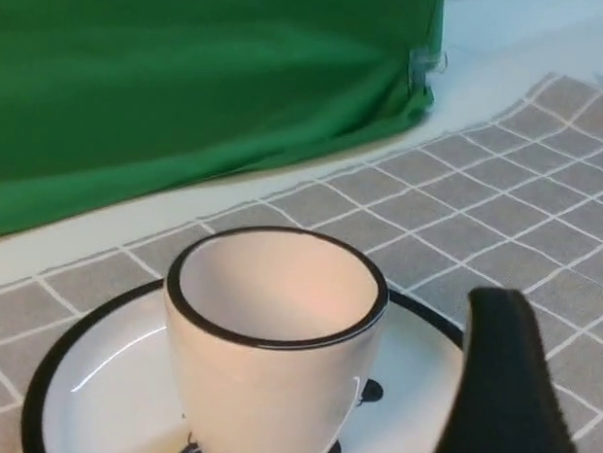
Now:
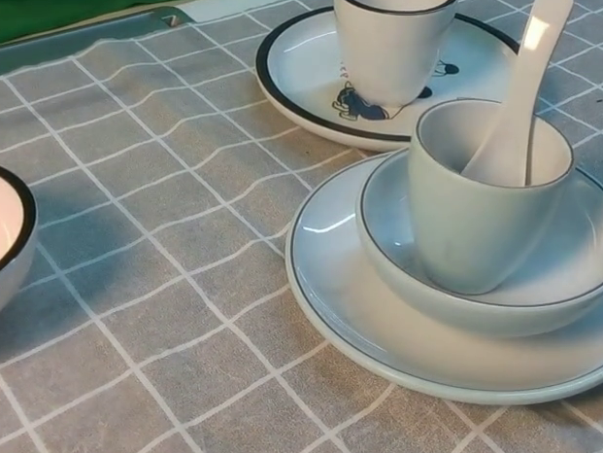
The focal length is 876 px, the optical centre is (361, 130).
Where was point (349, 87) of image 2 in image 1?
[194, 446]
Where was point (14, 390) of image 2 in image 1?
out of view
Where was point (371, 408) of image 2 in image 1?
out of view
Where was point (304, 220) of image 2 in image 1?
out of view
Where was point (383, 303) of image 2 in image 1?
out of view
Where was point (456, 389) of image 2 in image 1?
out of view
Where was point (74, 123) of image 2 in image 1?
out of view
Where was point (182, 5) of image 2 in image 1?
out of view
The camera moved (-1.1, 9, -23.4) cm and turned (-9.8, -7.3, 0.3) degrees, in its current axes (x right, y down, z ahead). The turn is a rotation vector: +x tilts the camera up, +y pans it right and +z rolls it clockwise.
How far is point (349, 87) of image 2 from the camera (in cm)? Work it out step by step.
In image 1: (194, 446)
Lens distortion: small
Corrected for the turn = (194, 446) rotated by (9.8, 7.3, -0.3) degrees = (314, 282)
Disparity in y = 282 − 87 = 195 px
Pixels from centre = 282 − 130 = 152 px
Depth = (focal length × move down − pixels from centre × move ahead) ÷ disparity = (876 × 9 − 152 × (-23.4)) ÷ 195 = (7884 − (-3556.8)) ÷ 195 = 11440.8 ÷ 195 = 58.7 cm
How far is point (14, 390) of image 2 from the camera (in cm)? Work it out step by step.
In image 1: out of view, so can't triangulate
Depth ≈ 37.6 cm
